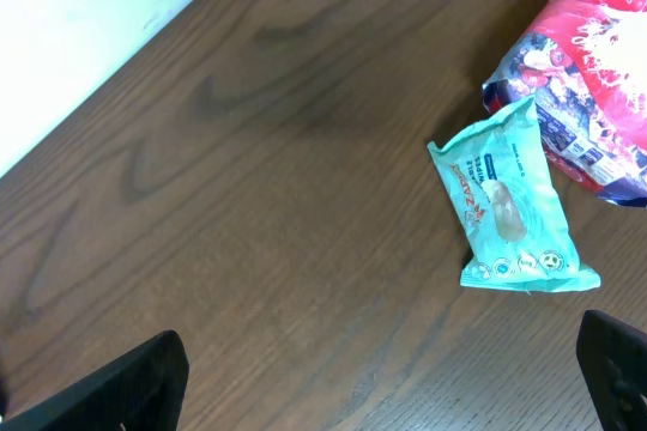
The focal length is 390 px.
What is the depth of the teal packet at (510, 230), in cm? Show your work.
Physical size ≈ 11.7 cm
Opposite edges: (472, 125), (533, 290)
Size in the image = √((533 − 472)² + (290 − 125)²) = 176 px
Depth = focal length × physical size / size in the image = 390 × 11.7 / 176 = 25.9 cm
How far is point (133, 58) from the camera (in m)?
0.337
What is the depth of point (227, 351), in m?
0.294
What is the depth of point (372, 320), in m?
0.285
